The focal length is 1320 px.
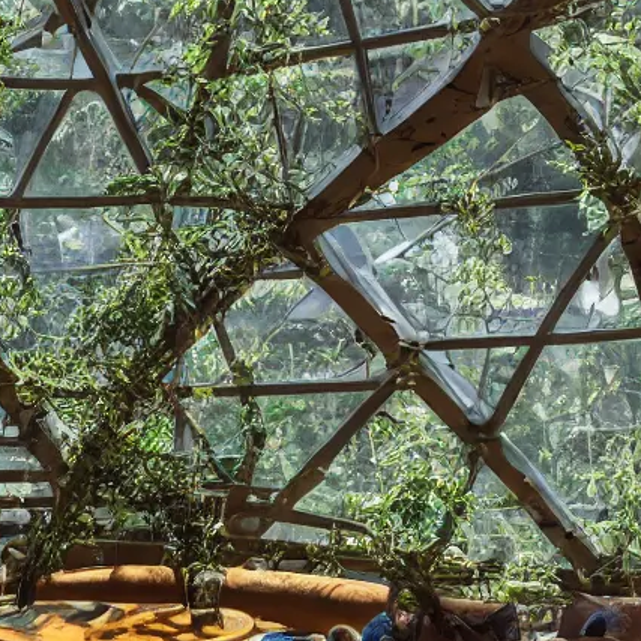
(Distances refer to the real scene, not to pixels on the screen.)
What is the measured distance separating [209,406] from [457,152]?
14.8ft

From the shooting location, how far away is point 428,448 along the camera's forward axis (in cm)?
1332

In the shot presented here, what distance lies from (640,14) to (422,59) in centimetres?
211

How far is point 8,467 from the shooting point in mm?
16543

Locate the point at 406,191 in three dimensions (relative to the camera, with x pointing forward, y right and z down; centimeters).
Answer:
(1336, 87, -131)

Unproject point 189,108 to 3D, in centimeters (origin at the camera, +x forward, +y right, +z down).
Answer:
(1104, -109, -177)

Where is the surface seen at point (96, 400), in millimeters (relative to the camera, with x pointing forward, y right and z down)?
(11746, -1907, 658)

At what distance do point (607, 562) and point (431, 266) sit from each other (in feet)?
11.5

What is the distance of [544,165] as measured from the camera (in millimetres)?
13021

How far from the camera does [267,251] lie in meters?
11.4

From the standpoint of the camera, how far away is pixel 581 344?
14.0m

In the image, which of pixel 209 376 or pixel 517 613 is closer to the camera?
pixel 517 613

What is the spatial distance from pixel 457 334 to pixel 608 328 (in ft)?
5.53

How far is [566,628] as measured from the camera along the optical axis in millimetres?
12302

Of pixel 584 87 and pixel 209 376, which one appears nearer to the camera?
pixel 584 87

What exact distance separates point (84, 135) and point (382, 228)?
3.29m

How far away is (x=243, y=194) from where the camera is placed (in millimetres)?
11233

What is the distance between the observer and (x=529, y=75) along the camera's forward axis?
38.7ft

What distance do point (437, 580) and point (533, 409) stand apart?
3.26m

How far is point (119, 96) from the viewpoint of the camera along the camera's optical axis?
520 inches
